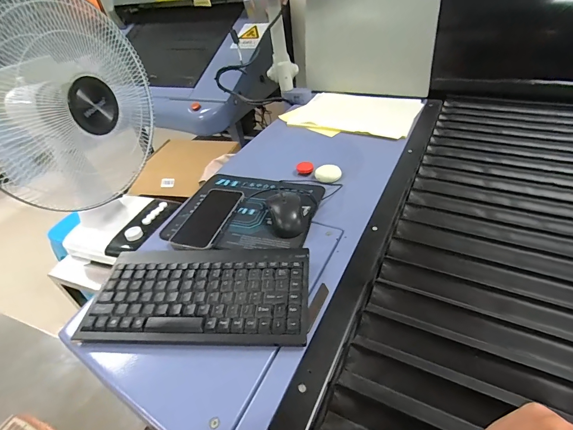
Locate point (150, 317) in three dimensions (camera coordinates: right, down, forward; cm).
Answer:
(-17.4, 13.2, 42.0)

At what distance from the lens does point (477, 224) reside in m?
0.531

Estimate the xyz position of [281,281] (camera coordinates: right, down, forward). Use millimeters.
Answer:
(-6, 90, 441)

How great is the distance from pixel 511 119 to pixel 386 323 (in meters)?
0.664

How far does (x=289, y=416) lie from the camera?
0.340 m

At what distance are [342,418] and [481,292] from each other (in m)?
0.241

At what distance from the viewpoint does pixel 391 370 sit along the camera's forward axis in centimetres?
36.9

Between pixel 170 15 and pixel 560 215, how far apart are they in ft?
7.335

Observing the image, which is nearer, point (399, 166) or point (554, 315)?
point (554, 315)

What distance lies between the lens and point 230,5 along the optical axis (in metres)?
1.793

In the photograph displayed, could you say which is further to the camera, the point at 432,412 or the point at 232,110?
the point at 232,110

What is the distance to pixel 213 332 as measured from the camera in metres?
0.397

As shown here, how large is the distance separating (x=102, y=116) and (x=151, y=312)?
0.552 metres

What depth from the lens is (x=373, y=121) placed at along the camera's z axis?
2.788ft

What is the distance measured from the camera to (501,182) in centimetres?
60.6

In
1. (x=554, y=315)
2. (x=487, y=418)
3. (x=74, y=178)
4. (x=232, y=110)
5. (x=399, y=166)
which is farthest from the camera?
(x=232, y=110)

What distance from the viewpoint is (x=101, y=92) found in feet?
2.515

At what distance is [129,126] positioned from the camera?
0.944 metres

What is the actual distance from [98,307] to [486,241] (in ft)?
1.856

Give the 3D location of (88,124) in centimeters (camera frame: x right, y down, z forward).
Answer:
(-45.2, -20.6, 74.7)

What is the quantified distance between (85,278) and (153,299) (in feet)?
2.089

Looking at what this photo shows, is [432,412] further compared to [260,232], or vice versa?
[260,232]

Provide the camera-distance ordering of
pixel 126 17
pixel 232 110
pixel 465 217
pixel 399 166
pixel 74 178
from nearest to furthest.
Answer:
1. pixel 465 217
2. pixel 399 166
3. pixel 74 178
4. pixel 232 110
5. pixel 126 17
